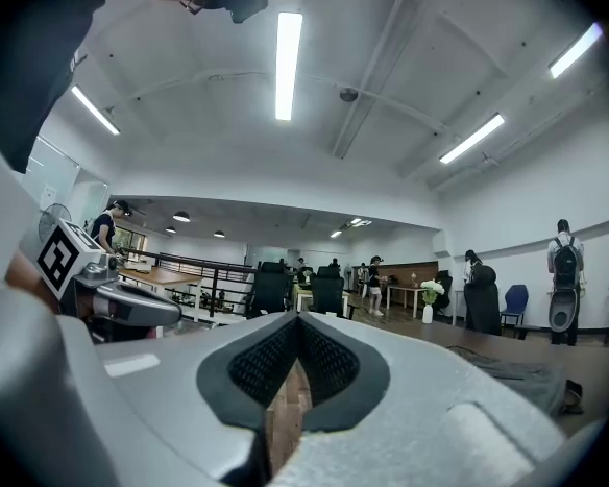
* **range to point (264, 236) (metres):** 4.28
* **range to point (305, 198) (metres):** 2.57
* **range to point (376, 159) (metres):** 2.85
* **range to point (356, 277) (metres):** 4.72
* **range to point (395, 318) (metres):** 3.22
* **range to point (169, 181) (metres):** 2.26
